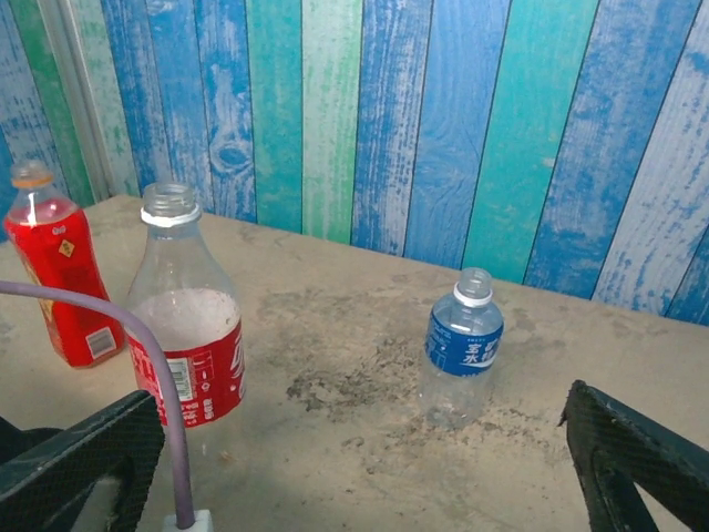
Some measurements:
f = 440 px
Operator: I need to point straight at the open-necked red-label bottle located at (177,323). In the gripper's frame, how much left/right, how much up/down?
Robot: Go 11 cm to the left and 7 cm down.
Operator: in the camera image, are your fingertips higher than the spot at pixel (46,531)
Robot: Yes.
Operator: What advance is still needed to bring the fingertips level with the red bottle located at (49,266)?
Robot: It's 28 cm.
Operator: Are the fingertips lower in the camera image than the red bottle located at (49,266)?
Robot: Yes.
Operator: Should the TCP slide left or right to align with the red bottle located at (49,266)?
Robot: From what I can see, left.
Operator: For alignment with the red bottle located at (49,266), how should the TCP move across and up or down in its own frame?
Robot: To center the red bottle located at (49,266) on the tool axis, the gripper moves 29 cm to the left and 11 cm down.
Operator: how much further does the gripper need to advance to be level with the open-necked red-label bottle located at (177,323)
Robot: Approximately 14 cm.
